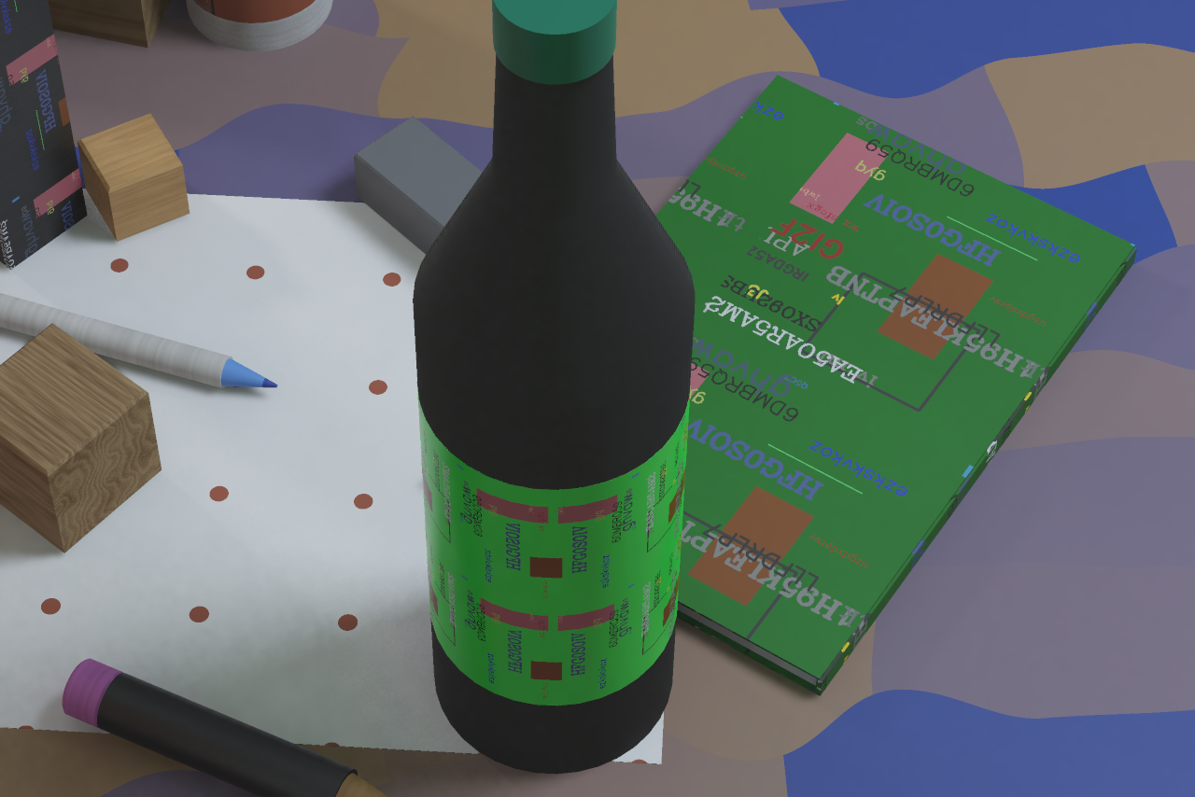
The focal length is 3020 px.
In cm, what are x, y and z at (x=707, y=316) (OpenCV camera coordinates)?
(3.8, -2.8, 103.6)

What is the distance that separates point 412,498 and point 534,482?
19.0 centimetres

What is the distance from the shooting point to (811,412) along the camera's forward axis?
1.011m

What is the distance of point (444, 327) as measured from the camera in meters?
0.792

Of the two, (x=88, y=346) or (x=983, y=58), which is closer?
(x=88, y=346)

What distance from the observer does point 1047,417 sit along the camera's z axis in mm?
1023

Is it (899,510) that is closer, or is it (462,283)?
(462,283)

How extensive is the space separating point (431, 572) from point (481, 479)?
80mm

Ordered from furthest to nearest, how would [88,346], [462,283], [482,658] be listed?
[88,346] → [482,658] → [462,283]

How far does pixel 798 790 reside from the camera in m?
0.933

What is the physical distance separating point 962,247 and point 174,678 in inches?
12.37

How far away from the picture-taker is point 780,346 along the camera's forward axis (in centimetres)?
102.8

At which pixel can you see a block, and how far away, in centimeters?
(70, 438), 95.7 centimeters

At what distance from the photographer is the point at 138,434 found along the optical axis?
97.9 cm

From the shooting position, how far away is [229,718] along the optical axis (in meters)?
0.928

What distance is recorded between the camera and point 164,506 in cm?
99.6

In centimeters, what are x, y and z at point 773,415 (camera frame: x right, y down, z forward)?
(5.9, 0.6, 101.0)

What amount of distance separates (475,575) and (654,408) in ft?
0.289

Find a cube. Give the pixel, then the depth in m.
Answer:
[133,176], 1.047 m
